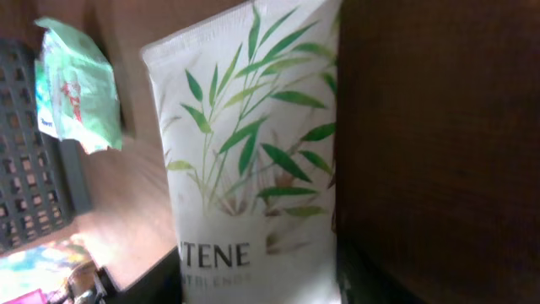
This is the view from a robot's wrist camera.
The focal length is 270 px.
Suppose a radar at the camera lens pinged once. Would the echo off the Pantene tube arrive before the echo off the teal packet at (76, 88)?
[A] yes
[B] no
A

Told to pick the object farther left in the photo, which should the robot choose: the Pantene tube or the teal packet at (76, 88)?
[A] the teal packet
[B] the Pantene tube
A

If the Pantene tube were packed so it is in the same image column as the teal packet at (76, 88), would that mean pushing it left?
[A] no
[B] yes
B

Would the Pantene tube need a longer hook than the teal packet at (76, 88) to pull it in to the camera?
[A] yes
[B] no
B

